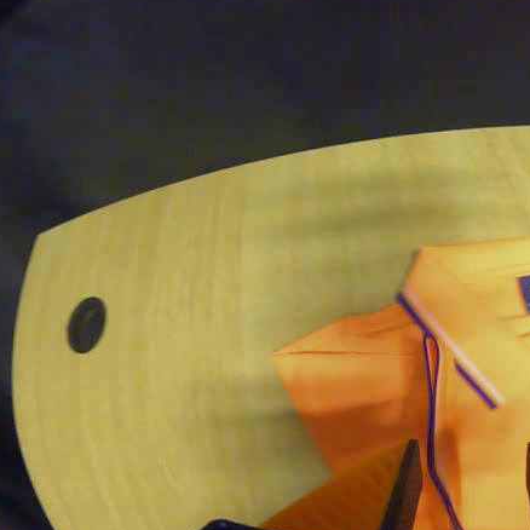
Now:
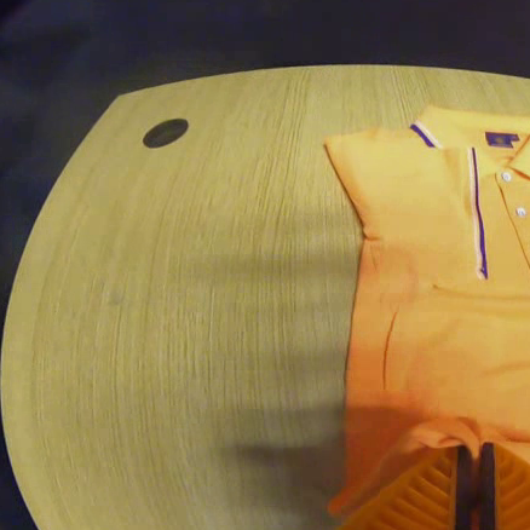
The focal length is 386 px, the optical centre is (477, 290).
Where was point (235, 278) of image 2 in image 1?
out of view
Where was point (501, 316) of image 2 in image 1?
out of view
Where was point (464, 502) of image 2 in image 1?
on the gripper
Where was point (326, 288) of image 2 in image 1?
out of view
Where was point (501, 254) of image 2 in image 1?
out of view
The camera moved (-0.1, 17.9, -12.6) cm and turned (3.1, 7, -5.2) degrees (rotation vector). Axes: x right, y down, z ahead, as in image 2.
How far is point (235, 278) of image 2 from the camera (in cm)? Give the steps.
Match in image 1: out of view, so can't triangulate
Depth by eye ≈ 25.4 cm
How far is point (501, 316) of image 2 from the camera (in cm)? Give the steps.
Match in image 1: out of view, so can't triangulate
Depth by eye ≈ 29.2 cm
